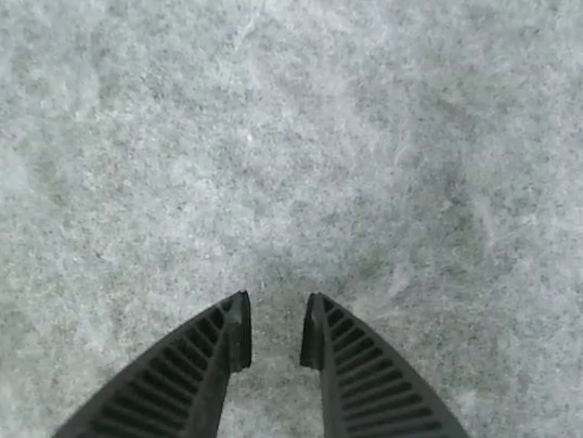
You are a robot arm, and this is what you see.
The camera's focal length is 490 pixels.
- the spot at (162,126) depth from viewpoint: 0.150 meters
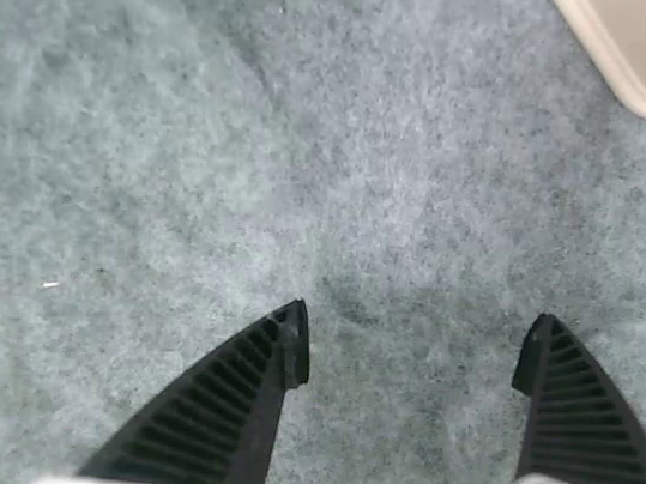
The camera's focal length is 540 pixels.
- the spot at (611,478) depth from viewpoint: 0.079 meters
